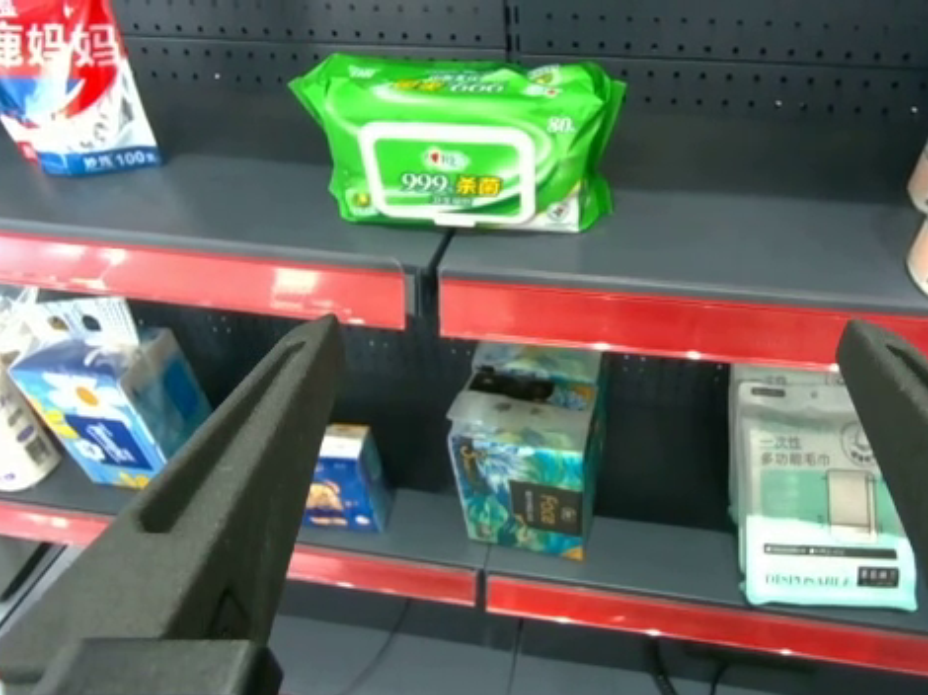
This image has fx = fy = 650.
With the gripper opened to 7 cm, will the green wipes pack at (464,139) fit between the fingers?
A: No
B: Yes
A: No
The green wipes pack at (464,139): how long?
A: 9.3 cm
B: 18.4 cm
B: 18.4 cm
The packet at (40,46) — depth?
A: 49.0 cm
B: 23.3 cm
C: 11.1 cm
D: 5.3 cm
A: 49.0 cm
How far from the camera would you say the green wipes pack at (464,139) is?
A: 41.5 cm
B: 87.7 cm
A: 41.5 cm
